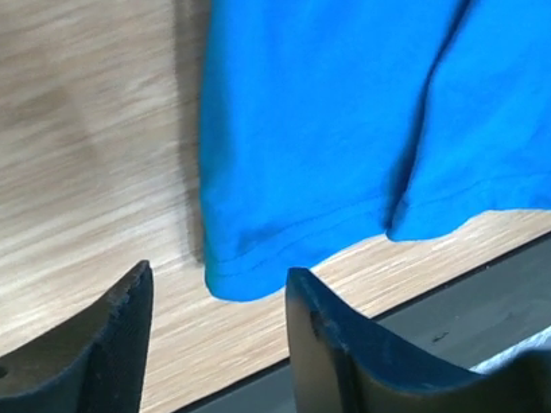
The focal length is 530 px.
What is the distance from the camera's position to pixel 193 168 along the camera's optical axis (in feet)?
0.56

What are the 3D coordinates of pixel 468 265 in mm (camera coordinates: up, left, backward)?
(-32, -103, -291)

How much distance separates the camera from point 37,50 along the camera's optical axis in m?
0.13

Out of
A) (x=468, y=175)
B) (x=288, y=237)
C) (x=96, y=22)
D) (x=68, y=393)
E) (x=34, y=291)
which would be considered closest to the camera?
(x=68, y=393)

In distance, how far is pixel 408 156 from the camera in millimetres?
205

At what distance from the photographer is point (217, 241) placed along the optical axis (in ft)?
0.58

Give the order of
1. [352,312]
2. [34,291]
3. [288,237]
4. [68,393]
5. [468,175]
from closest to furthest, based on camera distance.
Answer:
[68,393], [352,312], [34,291], [288,237], [468,175]

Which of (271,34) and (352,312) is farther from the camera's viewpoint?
(271,34)

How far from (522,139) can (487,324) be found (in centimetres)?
15.0

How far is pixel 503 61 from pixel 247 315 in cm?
14.2

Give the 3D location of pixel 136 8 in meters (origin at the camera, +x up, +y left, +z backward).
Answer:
(0.050, 0.035, -0.132)

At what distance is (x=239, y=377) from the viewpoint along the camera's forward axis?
26.1 cm

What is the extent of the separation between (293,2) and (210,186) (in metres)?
0.06

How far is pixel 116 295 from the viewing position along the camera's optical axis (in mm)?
116

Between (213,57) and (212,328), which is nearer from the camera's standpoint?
(213,57)

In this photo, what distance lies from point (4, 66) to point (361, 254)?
0.547ft

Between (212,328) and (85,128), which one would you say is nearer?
(85,128)

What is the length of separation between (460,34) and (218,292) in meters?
0.12

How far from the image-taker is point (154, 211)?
6.88 inches

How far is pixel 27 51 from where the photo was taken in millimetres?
126

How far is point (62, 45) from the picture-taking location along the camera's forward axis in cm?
12.9

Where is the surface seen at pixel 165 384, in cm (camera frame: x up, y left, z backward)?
(-8.1, 5.1, -23.7)
